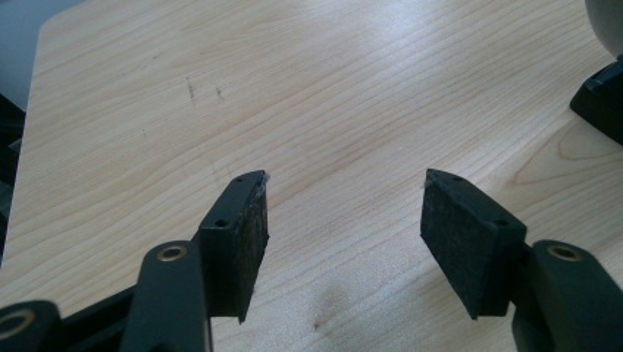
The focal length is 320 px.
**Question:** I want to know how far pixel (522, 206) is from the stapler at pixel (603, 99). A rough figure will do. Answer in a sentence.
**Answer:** My estimate is 67 mm.

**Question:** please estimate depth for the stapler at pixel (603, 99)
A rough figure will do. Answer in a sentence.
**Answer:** It's 154 mm away.

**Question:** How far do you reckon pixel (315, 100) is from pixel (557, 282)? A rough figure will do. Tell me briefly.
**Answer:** 181 mm

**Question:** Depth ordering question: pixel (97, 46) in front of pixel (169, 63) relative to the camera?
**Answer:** No

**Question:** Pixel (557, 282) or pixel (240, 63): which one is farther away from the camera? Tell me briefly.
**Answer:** Probably pixel (240, 63).

